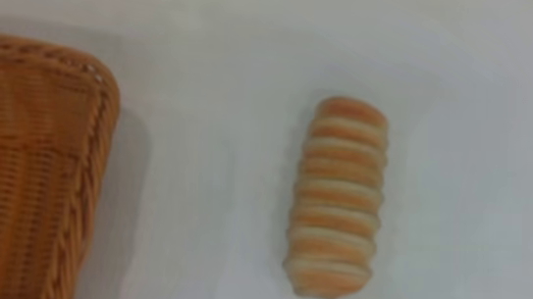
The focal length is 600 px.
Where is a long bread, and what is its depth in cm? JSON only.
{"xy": [337, 198], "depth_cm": 39.8}
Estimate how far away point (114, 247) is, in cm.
41.1
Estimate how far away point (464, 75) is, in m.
0.48
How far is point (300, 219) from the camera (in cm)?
39.9
